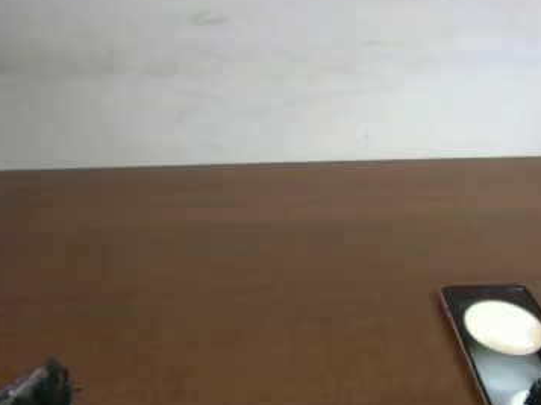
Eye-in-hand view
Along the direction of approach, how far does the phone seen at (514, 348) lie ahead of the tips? About 0.194 m.
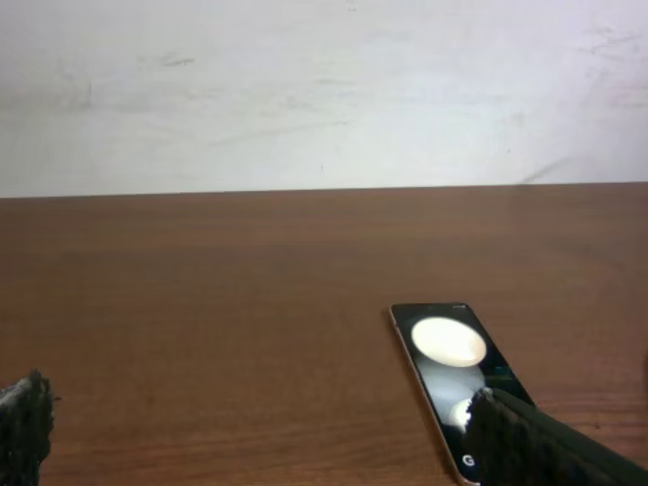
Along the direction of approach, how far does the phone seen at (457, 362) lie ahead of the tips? About 0.192 m.
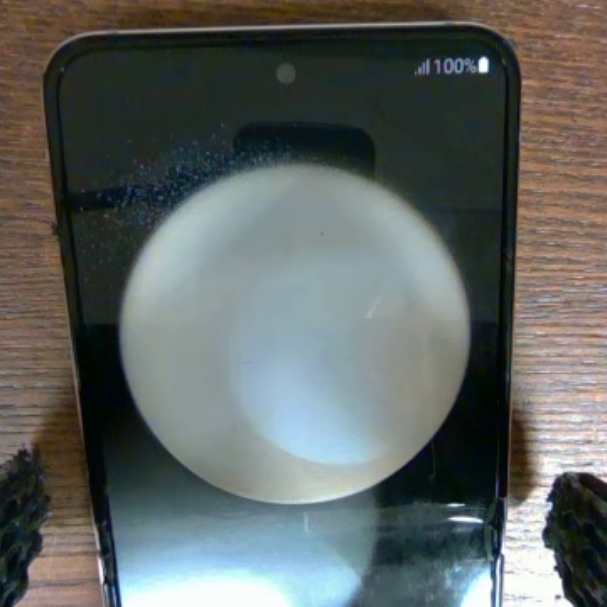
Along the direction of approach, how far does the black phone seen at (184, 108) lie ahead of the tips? About 0.015 m.
